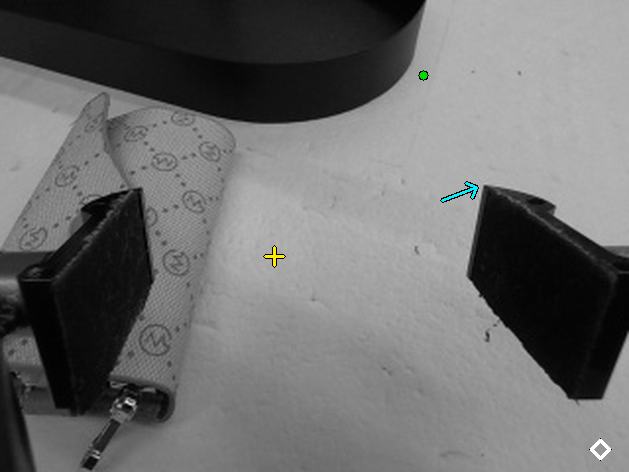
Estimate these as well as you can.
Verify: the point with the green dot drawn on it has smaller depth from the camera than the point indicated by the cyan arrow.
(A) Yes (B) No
B
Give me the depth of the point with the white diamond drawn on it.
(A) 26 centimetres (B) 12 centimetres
B
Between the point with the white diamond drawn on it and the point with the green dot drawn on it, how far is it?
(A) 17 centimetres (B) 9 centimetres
A
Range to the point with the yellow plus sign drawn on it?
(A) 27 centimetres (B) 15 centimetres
B
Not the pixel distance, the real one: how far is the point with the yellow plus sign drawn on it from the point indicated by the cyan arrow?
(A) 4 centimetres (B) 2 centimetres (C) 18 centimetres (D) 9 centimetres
D
